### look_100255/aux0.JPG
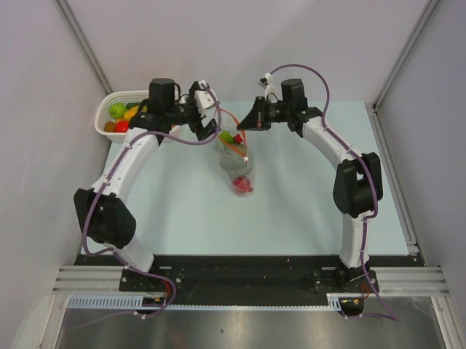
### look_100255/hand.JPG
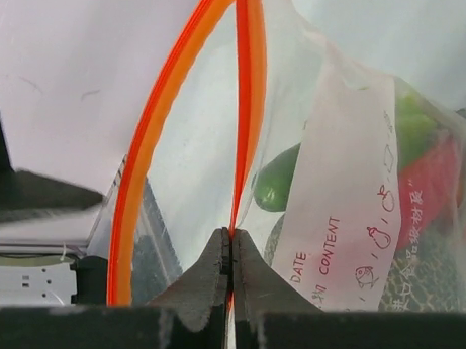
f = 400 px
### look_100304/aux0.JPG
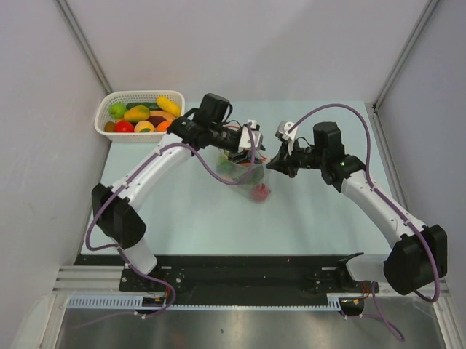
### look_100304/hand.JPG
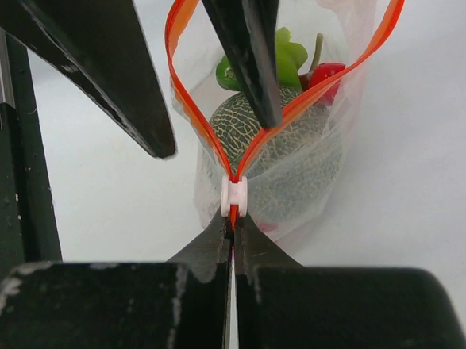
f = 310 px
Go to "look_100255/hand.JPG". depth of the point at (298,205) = 18.3 cm
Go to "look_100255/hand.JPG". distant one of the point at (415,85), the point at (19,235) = The point at (19,235)
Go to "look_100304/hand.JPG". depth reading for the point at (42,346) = 3.0 cm
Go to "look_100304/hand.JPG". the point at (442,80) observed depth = 42.1 cm
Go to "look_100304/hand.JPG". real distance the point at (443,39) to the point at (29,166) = 61.2 cm
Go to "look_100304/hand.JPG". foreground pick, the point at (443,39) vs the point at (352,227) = The point at (352,227)
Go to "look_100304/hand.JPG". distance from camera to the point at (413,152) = 38.9 cm
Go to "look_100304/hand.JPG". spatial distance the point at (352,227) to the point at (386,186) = 6.8 cm
